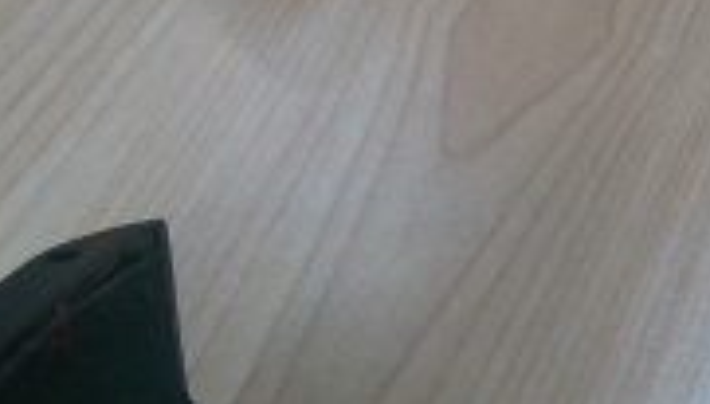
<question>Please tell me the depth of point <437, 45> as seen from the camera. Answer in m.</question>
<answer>0.133 metres.</answer>
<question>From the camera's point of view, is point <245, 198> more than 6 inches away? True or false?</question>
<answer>False.</answer>
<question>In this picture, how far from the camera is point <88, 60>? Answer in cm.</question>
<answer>14.0 centimetres.</answer>
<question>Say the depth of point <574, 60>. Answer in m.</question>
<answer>0.129 metres.</answer>
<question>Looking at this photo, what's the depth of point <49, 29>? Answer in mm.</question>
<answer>144 millimetres.</answer>
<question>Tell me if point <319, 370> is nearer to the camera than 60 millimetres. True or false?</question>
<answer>False.</answer>
